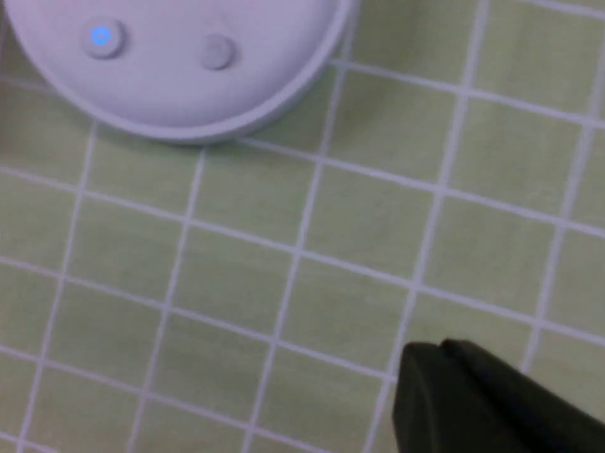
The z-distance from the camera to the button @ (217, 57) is 203 mm.
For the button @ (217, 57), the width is 12 mm.
